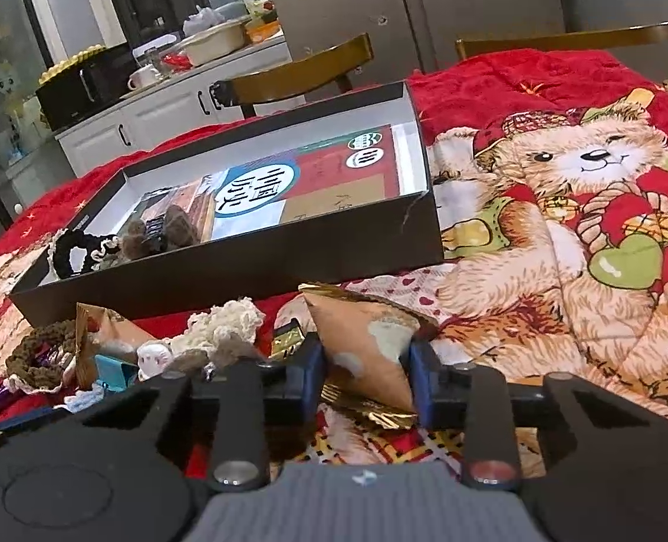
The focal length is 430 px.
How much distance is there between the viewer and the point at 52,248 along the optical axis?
312 mm

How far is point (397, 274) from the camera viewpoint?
22.2 centimetres

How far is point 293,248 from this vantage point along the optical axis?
8.68 inches

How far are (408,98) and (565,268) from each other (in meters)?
0.24

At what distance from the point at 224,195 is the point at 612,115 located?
1.067 feet

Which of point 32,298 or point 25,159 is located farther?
point 25,159

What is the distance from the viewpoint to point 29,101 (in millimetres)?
1812

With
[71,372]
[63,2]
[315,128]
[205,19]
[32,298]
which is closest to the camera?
[71,372]

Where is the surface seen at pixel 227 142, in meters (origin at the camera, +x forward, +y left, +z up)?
(0.413, 0.106, 0.125)

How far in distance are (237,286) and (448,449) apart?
0.486 ft

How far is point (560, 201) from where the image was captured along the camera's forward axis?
223 mm

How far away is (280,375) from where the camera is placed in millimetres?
106

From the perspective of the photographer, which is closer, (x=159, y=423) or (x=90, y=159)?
(x=159, y=423)

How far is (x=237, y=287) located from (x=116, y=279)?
0.08m

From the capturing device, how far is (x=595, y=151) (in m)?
0.24

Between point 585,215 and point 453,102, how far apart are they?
0.697 feet

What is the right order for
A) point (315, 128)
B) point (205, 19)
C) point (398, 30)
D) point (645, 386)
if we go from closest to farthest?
1. point (645, 386)
2. point (315, 128)
3. point (398, 30)
4. point (205, 19)

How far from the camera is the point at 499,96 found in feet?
1.20

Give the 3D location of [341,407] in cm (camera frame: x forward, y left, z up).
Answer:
(15.3, -0.2, -4.9)

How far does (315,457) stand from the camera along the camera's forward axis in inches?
5.70

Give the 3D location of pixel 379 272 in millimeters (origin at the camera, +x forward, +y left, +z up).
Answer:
(224, -23, -1)

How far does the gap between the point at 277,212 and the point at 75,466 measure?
266 mm

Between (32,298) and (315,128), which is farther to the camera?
(315,128)
